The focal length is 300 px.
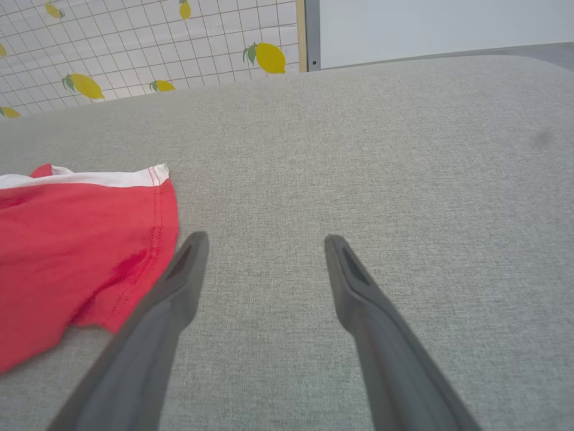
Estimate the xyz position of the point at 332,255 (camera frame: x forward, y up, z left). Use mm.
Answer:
(99, -13, -15)

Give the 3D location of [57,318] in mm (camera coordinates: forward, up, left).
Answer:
(169, -65, 143)

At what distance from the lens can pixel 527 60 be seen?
381mm

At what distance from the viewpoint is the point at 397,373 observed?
0.214ft

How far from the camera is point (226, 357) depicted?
6.60 inches

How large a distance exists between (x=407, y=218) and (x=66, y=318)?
23.4 centimetres

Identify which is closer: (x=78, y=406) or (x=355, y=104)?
(x=78, y=406)

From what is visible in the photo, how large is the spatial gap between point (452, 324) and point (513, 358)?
0.031 metres

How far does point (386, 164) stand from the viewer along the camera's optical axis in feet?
0.828

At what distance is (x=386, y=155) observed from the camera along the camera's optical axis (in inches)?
10.23

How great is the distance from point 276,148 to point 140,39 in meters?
0.761

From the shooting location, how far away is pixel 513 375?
156 millimetres

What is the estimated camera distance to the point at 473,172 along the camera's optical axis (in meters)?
0.242

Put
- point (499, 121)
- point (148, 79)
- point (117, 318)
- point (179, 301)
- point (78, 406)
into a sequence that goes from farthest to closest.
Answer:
point (148, 79)
point (499, 121)
point (117, 318)
point (179, 301)
point (78, 406)

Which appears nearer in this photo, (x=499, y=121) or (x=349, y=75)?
(x=499, y=121)

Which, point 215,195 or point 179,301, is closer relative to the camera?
point 179,301

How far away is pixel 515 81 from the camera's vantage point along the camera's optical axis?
0.338 metres

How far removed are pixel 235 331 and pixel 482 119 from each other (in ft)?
0.938

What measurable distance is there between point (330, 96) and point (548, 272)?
24.8cm

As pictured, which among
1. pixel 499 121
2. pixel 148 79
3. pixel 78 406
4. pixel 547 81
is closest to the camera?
pixel 78 406

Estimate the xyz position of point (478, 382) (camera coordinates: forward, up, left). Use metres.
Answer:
(0.155, -0.083, -0.095)

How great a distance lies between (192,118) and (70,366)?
0.265m

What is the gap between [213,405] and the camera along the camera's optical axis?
155 mm
